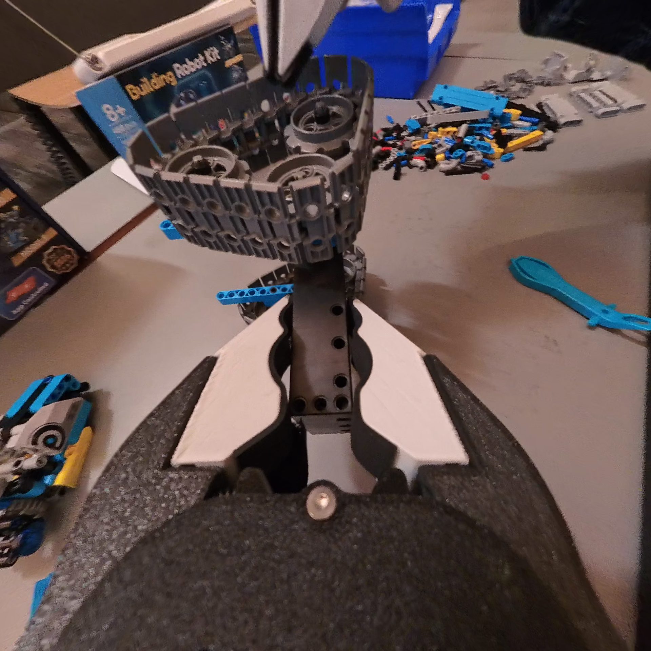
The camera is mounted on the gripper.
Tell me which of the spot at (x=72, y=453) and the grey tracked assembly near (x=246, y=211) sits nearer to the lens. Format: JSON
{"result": "grey tracked assembly near (x=246, y=211)"}

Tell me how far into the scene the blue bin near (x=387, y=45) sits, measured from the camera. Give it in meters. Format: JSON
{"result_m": 0.382}

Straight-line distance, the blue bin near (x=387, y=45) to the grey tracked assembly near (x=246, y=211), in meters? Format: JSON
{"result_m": 0.463}

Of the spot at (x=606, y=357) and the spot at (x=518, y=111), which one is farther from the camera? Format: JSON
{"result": "spot at (x=518, y=111)"}

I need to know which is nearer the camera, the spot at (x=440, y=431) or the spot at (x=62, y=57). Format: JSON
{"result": "spot at (x=440, y=431)"}

